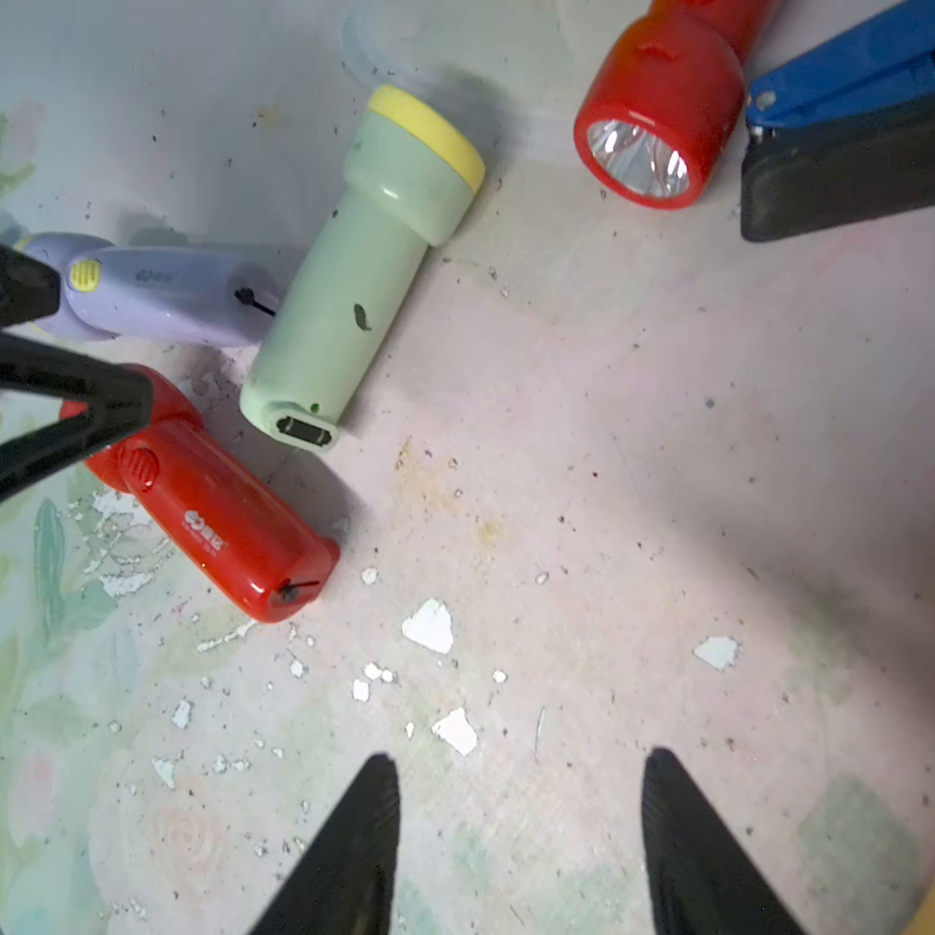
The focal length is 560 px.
Q: What distance is the red flashlight at column 666, row 96 from the camera at in cm? No need to be exact.
A: 16 centimetres
Q: which way in the cam pic up or down so the jaws face the red flashlight at column 666, row 96
A: up
Q: Do we move right or left to line up with the red flashlight at column 666, row 96?
A: right
